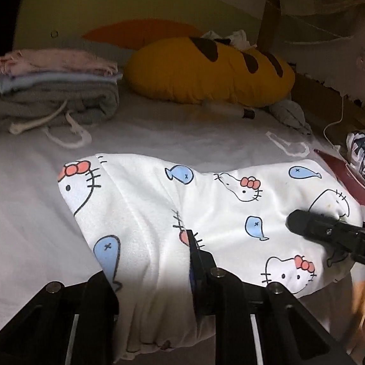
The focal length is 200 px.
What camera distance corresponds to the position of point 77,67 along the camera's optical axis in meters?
0.280

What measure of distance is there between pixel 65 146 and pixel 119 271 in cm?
23.5

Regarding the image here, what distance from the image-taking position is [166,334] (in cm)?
7.5

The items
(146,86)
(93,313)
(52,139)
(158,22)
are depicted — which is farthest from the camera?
(158,22)

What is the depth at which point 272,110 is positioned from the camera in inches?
27.99

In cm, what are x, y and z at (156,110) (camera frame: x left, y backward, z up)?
(5.6, -42.3, 16.5)

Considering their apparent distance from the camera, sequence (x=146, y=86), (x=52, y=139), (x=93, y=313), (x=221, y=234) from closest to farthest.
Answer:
(x=93, y=313) < (x=221, y=234) < (x=52, y=139) < (x=146, y=86)

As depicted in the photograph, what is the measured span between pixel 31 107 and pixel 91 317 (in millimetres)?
363

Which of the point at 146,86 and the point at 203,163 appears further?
the point at 146,86

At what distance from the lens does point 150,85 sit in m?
0.434

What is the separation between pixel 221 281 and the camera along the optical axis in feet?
0.250

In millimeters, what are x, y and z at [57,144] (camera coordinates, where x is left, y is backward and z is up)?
(183, -240, 58)

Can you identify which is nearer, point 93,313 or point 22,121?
point 93,313

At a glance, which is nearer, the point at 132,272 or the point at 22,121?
the point at 132,272

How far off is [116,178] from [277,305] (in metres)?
0.108

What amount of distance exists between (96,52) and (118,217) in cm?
74.1

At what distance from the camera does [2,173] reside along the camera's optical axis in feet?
0.523

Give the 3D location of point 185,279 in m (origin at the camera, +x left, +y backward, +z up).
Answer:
(-0.002, -0.086, -0.047)

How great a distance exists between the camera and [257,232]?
0.454 ft

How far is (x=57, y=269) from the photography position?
0.359 ft

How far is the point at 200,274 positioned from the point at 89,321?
0.055 m

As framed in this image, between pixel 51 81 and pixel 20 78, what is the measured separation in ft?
0.213

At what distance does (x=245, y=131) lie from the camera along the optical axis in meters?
0.443
